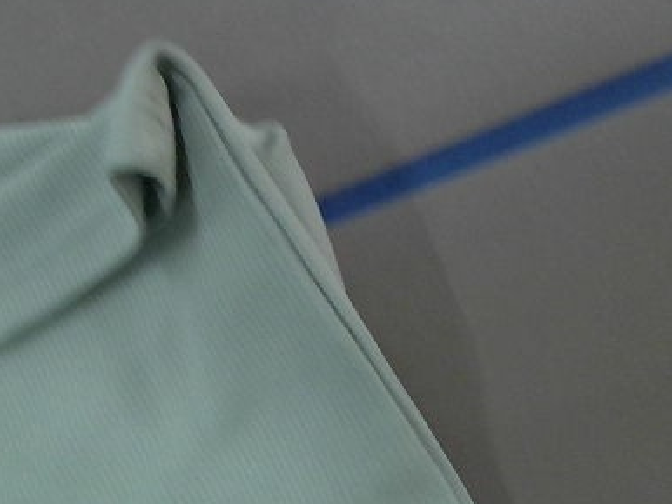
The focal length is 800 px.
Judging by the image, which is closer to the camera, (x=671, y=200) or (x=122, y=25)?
(x=671, y=200)

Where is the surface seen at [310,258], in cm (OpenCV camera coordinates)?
(-0.7, 0.2, 23.3)

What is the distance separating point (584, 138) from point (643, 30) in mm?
34

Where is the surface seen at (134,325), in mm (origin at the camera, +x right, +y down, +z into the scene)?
(-64, 23, 255)

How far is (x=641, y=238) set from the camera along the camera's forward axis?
0.749 feet

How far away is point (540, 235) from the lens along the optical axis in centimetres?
23.4

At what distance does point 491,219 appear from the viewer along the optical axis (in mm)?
237

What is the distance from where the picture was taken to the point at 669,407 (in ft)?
0.747

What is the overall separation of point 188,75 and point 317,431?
0.377 ft

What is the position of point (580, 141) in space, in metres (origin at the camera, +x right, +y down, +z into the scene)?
(0.070, -0.032, 0.231)

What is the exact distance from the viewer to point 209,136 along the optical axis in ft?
0.796

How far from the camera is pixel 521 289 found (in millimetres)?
236

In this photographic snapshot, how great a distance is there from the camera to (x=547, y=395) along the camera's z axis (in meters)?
0.234

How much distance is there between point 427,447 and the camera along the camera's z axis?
238 mm

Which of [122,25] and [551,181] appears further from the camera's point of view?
[122,25]

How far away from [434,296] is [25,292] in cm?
13.4

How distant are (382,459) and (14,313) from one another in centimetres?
12.9

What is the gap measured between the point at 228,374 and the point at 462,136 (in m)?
0.101

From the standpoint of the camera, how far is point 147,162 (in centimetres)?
24.2

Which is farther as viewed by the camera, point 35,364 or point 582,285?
point 35,364

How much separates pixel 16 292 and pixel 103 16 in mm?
96
